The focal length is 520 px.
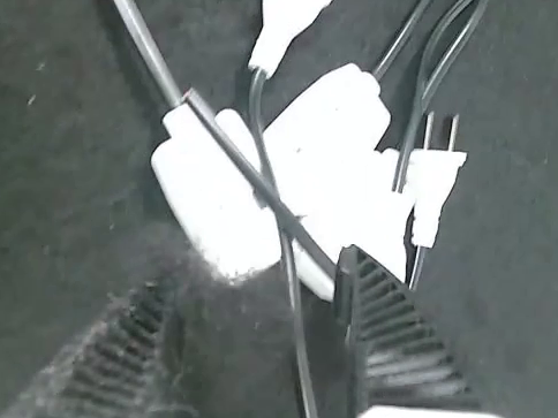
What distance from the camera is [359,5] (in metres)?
0.201

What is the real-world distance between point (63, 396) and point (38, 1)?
0.117m

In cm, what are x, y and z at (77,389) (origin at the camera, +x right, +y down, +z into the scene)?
(-3.4, 3.0, 8.7)

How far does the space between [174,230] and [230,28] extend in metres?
0.071

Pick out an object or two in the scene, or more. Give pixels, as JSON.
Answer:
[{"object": "black cord", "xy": [285, 266]}]

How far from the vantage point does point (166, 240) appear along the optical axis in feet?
0.558

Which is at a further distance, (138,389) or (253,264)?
(253,264)

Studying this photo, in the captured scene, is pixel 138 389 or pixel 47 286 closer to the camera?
pixel 138 389

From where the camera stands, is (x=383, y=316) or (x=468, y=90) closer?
(x=383, y=316)

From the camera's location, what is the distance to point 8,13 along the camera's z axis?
0.145 m

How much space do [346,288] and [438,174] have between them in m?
0.104

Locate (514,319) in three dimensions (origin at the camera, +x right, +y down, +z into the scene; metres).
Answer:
(0.108, 0.051, 0.249)

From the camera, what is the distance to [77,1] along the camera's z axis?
154 mm

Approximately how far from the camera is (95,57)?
0.515 ft

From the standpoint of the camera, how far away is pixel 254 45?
0.181 metres

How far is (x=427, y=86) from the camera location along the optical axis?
0.694ft

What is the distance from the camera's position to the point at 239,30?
17.8cm
